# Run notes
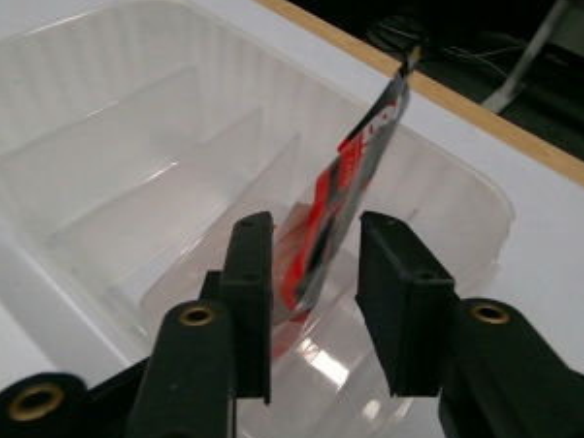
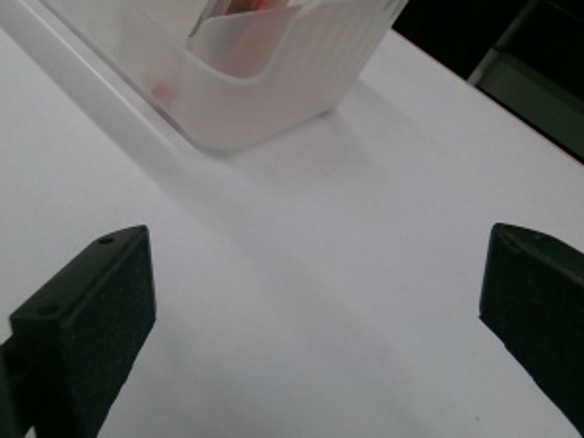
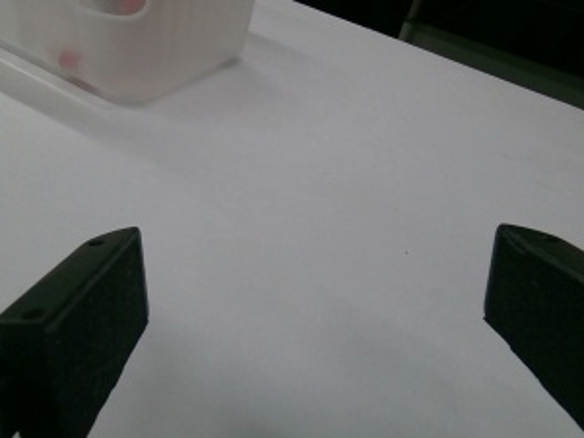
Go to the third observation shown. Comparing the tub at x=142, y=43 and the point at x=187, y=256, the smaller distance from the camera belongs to the point at x=187, y=256.
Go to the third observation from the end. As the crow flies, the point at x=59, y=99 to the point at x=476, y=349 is 25 centimeters.
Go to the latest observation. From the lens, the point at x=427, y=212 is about 23 centimeters away.
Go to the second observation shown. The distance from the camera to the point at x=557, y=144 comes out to 163 centimeters.
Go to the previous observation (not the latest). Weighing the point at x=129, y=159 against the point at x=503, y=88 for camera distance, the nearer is the point at x=129, y=159.
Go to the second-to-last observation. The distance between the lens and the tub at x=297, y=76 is 21 centimeters.
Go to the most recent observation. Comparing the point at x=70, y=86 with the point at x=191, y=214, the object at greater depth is the point at x=70, y=86.
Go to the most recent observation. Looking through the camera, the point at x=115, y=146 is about 21 centimeters away.
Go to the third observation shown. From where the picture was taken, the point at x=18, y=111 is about 22 centimeters away.
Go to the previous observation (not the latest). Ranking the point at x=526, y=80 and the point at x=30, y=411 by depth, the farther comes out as the point at x=526, y=80.
